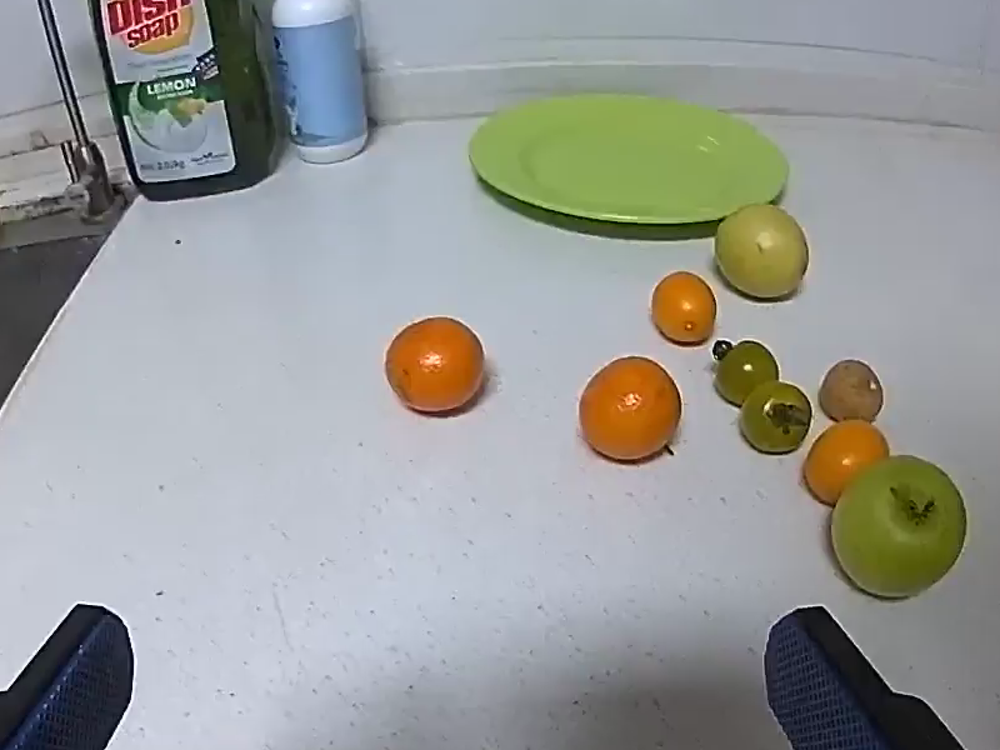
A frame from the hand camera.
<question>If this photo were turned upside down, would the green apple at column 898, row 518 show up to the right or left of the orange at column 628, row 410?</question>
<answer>left</answer>
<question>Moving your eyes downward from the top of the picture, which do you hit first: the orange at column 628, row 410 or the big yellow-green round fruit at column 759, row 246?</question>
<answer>the big yellow-green round fruit</answer>
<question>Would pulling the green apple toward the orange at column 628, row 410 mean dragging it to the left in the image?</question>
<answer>yes</answer>
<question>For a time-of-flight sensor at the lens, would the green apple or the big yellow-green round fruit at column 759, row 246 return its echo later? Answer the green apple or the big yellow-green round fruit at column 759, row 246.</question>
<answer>the big yellow-green round fruit</answer>
